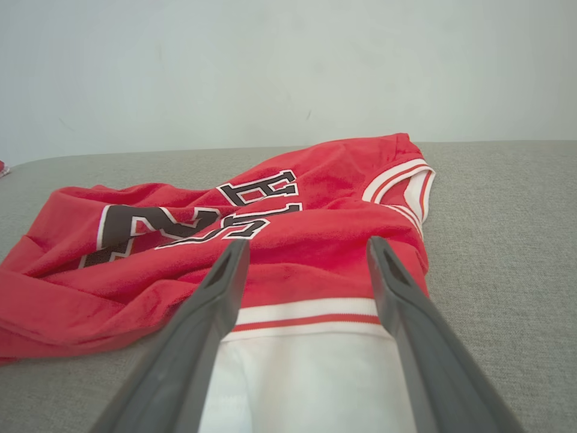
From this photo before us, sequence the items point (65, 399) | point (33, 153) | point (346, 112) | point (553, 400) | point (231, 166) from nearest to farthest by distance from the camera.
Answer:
point (553, 400) → point (65, 399) → point (231, 166) → point (346, 112) → point (33, 153)

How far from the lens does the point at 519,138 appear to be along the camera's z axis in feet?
1.565

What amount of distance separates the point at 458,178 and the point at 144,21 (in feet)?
1.941

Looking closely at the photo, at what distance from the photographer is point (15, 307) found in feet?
0.578

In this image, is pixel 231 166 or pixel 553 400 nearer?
pixel 553 400

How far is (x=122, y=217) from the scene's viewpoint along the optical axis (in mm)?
212

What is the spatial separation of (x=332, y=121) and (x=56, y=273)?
47.8cm

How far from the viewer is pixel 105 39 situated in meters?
0.596

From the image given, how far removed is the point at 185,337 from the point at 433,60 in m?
0.545

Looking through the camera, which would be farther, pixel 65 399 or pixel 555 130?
pixel 555 130

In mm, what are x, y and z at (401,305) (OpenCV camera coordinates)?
(32, 25, 78)

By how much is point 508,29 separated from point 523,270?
0.429 meters

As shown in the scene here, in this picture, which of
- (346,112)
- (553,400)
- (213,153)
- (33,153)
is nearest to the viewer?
(553,400)

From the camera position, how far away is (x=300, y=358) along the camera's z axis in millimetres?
138

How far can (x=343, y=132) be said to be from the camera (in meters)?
0.562

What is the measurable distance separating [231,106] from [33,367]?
1.689 ft

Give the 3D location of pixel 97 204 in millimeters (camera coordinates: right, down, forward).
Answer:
(-134, -8, 220)

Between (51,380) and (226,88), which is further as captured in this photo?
(226,88)

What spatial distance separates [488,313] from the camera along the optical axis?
0.156 meters

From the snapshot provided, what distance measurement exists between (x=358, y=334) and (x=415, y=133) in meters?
0.484

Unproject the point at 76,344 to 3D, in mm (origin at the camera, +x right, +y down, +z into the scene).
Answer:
(-120, 73, 169)

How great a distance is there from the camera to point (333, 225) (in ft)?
0.575

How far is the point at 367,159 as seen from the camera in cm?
27.7
